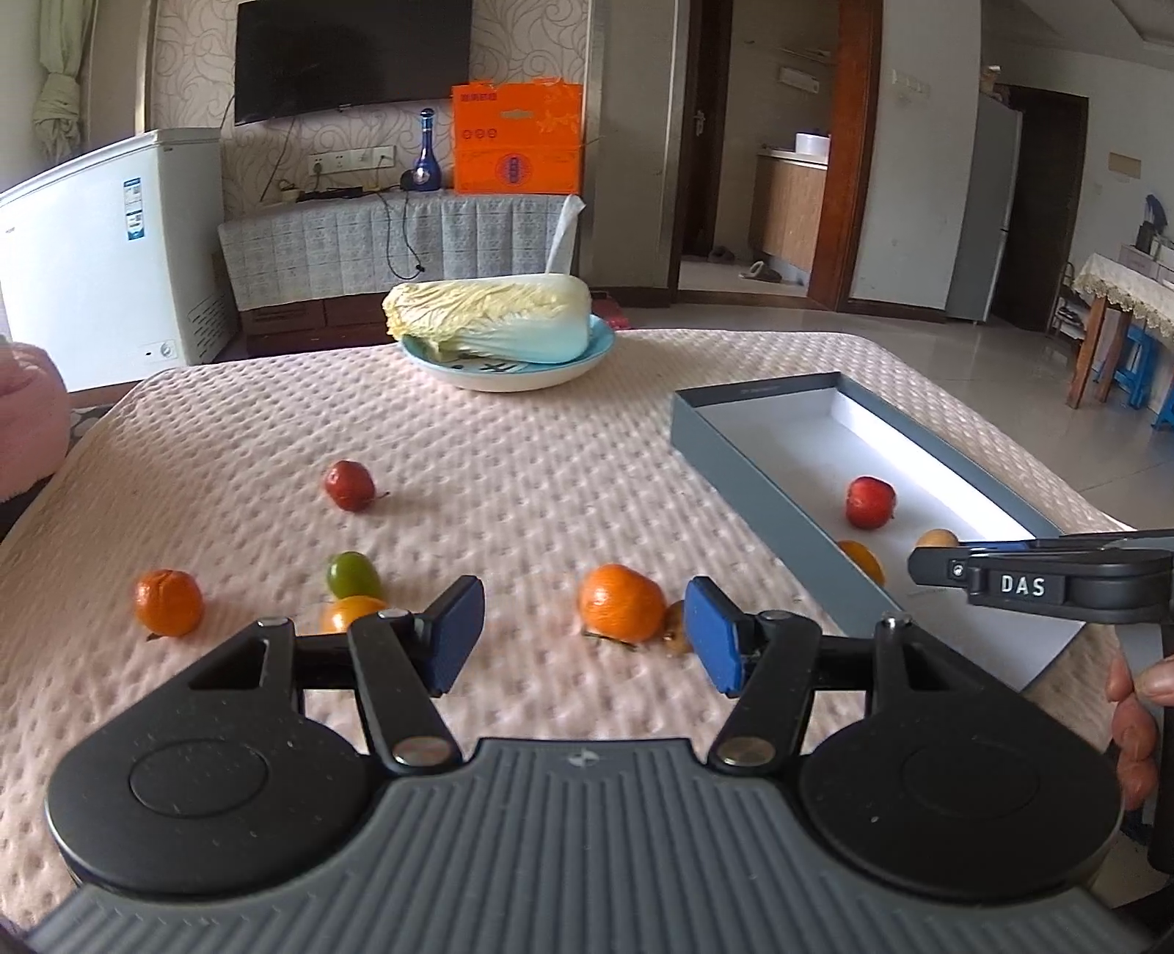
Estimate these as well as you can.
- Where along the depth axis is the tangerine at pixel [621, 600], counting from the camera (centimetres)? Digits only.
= 23.6
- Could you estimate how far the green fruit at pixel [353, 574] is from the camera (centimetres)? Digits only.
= 25.0
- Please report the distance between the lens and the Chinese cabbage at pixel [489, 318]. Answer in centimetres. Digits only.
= 47.2
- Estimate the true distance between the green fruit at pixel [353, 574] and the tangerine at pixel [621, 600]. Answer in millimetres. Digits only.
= 131
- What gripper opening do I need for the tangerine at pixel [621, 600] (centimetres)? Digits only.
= 4.3
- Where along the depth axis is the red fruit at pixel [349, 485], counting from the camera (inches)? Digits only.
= 12.3
